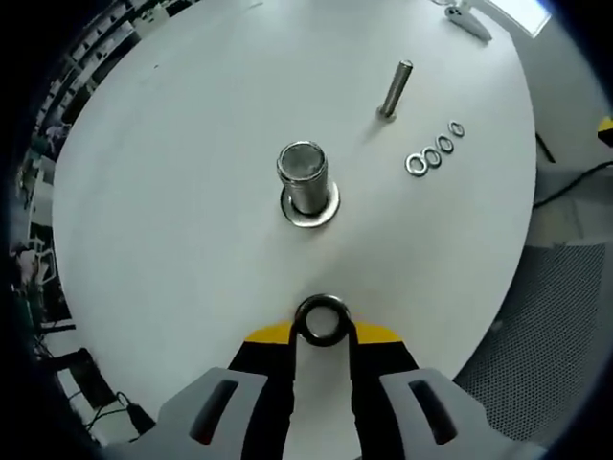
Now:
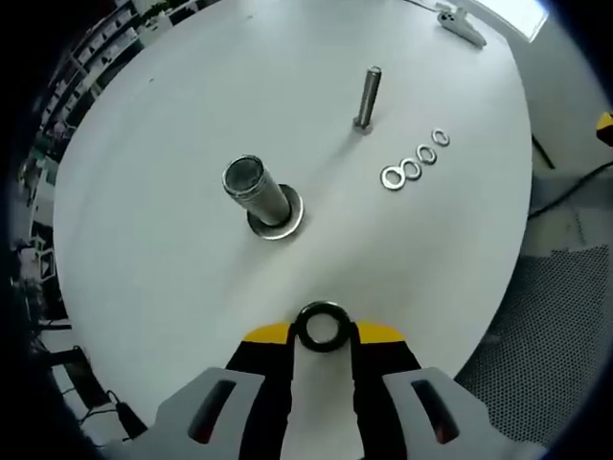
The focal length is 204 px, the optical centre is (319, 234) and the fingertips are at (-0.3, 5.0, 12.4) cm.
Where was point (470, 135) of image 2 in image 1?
[482, 128]
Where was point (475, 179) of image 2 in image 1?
[487, 169]
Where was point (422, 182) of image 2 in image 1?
[441, 170]
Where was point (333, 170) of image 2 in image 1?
[361, 156]
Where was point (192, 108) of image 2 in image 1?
[204, 98]
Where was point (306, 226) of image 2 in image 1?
[338, 213]
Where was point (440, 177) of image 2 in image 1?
[456, 167]
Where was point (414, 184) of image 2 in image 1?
[435, 172]
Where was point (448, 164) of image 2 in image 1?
[464, 154]
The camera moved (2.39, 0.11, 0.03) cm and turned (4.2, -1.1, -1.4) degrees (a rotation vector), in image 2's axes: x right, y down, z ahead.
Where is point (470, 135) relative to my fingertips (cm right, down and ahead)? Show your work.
Same point in image 1: (482, 128)
Lens distortion: too large to triangulate
Estimated depth: about 14.7 cm
Right of the camera: about 15.5 cm
Down from the camera: about -10.1 cm
From the fingertips = (right, down, depth) - fingertips = (15.5, -10.1, 14.7) - (-0.3, 5.0, 12.4) = (15.8, -15.1, 2.3) cm
Would closing now pinch that exact spot? no
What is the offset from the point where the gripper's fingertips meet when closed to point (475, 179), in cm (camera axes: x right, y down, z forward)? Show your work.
Same point in image 1: (487, 169)
Lens distortion: too large to triangulate
Estimated depth: about 13.8 cm
Right of the camera: about 14.0 cm
Down from the camera: about -4.9 cm
From the fingertips = (right, down, depth) - fingertips = (14.0, -4.9, 13.8) - (-0.3, 5.0, 12.4) = (14.3, -9.9, 1.4) cm
Would closing now pinch that exact spot? no
